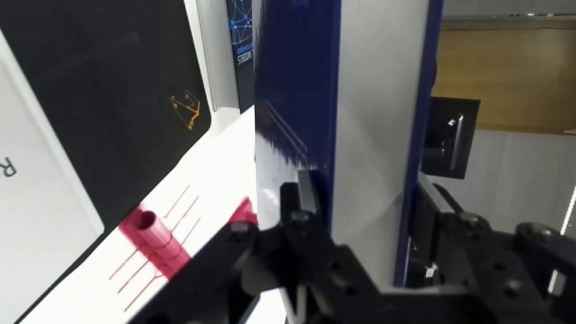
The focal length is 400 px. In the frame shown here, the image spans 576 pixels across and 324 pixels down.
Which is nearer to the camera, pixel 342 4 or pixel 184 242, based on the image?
pixel 342 4

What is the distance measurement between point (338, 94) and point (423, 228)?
0.058m

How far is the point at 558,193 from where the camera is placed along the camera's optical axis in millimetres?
4262

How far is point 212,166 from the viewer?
0.601 meters

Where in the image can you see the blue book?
[371, 84]

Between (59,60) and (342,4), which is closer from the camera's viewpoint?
(342,4)

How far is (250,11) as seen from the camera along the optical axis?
0.560 meters

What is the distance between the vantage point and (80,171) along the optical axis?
0.367 m

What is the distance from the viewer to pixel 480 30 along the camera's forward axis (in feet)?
11.477

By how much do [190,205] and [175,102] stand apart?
0.150 m

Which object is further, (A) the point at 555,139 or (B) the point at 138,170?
(A) the point at 555,139

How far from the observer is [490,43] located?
3528 millimetres

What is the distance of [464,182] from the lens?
177.21 inches

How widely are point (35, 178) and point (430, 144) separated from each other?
2520 mm

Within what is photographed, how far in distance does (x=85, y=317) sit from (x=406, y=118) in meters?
0.390

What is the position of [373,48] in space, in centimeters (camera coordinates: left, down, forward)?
(-2.8, -3.8, 13.2)

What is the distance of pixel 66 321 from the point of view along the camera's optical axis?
377 millimetres

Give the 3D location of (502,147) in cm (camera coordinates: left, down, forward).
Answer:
(-221.3, -14.9, 414.2)
